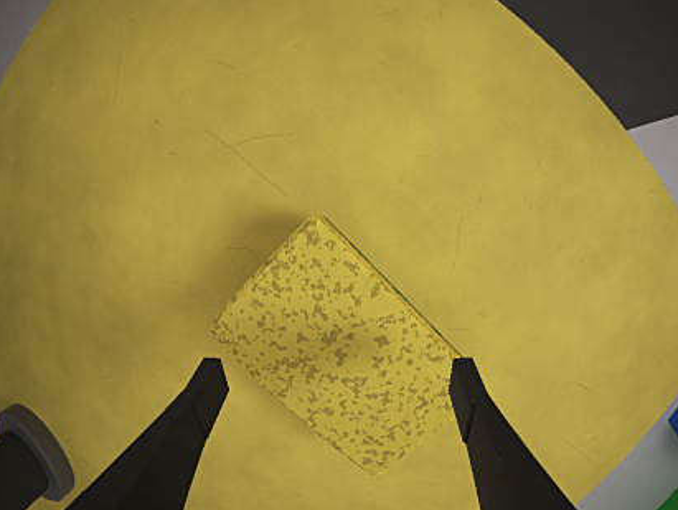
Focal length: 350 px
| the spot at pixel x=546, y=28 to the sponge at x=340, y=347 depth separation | 316 millimeters |
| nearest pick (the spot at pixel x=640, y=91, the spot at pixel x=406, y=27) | the spot at pixel x=406, y=27 |
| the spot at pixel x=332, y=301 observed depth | 126 millimeters |
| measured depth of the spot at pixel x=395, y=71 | 144 millimeters |
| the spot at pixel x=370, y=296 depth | 124 millimeters |
